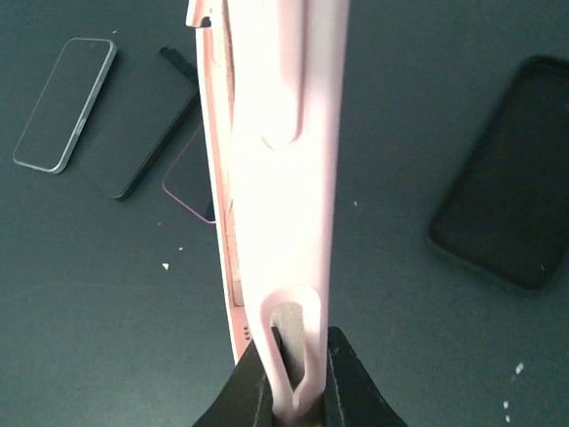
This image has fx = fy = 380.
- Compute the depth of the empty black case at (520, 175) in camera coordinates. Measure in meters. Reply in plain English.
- From where the picture was taken, the empty black case at (520, 175) is about 0.237 m away.
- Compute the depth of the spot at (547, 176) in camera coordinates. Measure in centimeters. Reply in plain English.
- Relative to the camera, the spot at (547, 176) sits at a depth of 23.2 cm.
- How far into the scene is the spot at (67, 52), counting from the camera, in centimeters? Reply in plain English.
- In this image, the depth of the spot at (67, 52) is roughly 41.2 cm.
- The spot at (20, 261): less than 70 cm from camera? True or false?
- True.
